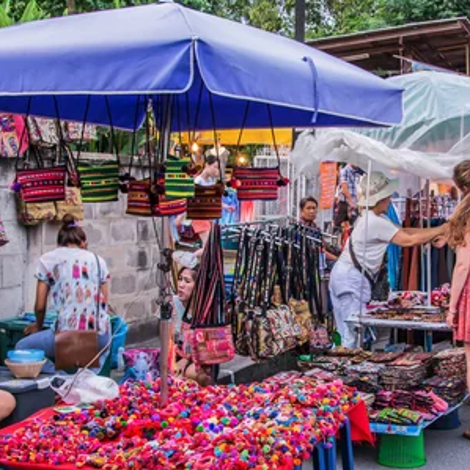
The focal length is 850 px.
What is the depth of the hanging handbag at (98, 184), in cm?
471.1
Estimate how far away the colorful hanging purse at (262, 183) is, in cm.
551.6
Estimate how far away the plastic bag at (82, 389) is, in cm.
477.7
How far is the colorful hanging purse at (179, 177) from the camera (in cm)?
447.7
